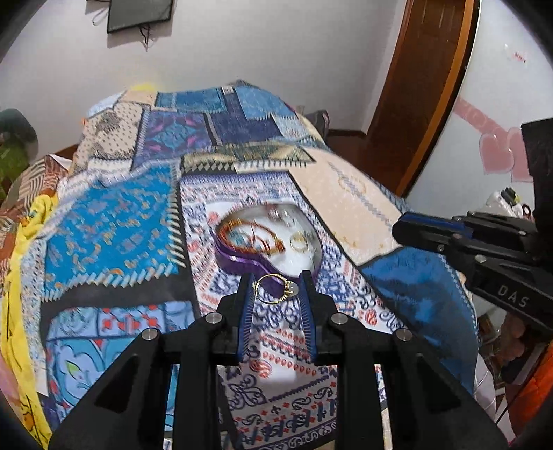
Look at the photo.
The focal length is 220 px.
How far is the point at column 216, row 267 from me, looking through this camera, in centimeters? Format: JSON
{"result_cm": 19.7}

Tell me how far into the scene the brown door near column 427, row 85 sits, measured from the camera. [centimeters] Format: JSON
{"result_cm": 114.1}

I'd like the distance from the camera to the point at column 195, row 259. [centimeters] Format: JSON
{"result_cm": 20.6}

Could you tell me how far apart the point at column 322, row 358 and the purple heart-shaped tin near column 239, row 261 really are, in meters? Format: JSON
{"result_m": 0.121}

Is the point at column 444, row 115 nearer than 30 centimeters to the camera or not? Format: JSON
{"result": false}

